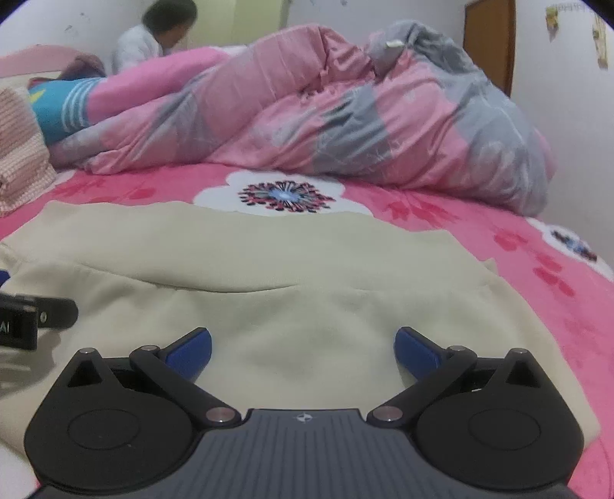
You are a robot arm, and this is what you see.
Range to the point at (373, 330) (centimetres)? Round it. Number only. 16
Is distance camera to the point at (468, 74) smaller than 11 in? No.
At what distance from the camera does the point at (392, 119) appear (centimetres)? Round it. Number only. 43
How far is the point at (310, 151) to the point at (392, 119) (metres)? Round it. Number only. 0.15
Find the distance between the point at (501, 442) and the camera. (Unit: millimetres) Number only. 40
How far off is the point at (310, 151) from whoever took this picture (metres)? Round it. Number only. 0.45
